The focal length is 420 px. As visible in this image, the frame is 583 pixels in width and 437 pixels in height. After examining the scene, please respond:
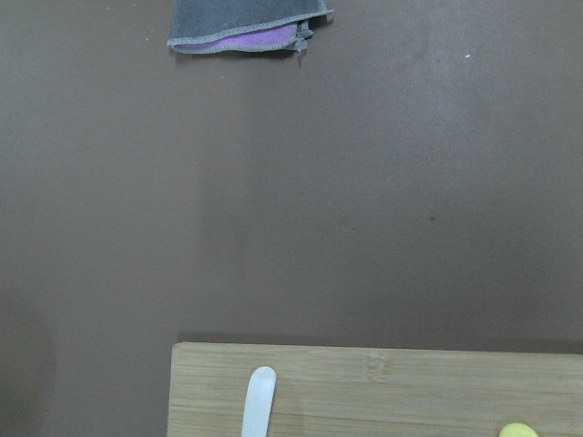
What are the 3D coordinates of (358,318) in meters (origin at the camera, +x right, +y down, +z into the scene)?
(0.046, 0.070, 0.292)

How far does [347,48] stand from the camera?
32.8cm

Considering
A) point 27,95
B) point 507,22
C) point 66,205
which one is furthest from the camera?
point 27,95

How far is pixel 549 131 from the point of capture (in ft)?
0.936

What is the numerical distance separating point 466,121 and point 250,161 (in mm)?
162

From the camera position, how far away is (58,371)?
334mm

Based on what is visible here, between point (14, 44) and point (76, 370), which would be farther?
point (14, 44)

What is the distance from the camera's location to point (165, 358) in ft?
1.040

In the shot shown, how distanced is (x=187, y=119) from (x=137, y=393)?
21.8 centimetres

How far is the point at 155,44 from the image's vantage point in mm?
368

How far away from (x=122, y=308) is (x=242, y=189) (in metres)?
0.133

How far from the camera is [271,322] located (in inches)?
11.98

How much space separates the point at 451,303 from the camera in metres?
0.280

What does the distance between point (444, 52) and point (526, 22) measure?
0.060m

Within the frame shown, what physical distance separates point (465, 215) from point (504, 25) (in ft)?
0.471

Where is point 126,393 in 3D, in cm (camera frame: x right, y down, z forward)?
(-12.6, 13.4, 31.9)

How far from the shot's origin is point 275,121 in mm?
330

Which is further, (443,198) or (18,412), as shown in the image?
(18,412)

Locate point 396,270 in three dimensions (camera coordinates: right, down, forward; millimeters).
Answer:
(72, 37, 292)

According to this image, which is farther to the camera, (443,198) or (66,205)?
(66,205)

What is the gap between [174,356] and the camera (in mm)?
301

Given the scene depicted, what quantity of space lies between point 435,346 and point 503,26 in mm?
232

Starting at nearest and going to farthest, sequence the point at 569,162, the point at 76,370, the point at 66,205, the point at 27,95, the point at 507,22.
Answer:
the point at 569,162, the point at 507,22, the point at 76,370, the point at 66,205, the point at 27,95
